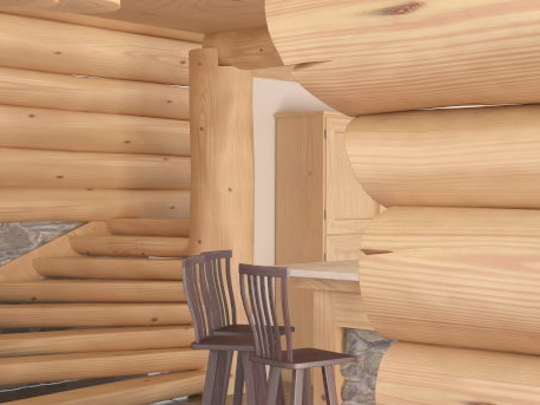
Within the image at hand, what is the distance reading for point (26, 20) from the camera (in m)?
9.05

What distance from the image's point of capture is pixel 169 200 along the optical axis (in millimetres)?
10157

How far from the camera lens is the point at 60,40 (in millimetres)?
9194

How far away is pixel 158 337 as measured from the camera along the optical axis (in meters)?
8.62

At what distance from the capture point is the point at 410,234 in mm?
3347

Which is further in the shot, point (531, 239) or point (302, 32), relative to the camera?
point (302, 32)

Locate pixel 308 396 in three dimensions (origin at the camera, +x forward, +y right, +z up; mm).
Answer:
(5451, 201, -1006)

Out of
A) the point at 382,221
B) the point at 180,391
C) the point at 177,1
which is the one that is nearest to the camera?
the point at 382,221

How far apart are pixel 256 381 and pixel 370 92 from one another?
9.34ft

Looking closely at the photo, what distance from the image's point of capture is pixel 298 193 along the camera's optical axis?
930 cm

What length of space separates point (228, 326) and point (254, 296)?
133 centimetres

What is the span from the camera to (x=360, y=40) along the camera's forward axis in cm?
342

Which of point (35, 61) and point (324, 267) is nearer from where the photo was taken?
point (324, 267)

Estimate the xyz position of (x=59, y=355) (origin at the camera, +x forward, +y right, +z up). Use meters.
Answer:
(8.16, -1.62, -1.18)

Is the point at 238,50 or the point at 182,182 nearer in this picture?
the point at 238,50

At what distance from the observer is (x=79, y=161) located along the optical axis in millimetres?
9420

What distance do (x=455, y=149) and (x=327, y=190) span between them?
5.79 metres

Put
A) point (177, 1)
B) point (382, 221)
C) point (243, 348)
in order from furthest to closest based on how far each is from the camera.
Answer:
1. point (177, 1)
2. point (243, 348)
3. point (382, 221)

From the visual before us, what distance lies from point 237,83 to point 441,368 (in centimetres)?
581

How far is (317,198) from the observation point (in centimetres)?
915

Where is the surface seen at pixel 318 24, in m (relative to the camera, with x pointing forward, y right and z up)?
(3.53, 0.17, 0.60)

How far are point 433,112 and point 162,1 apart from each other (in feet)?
14.2

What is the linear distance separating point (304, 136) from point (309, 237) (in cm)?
90
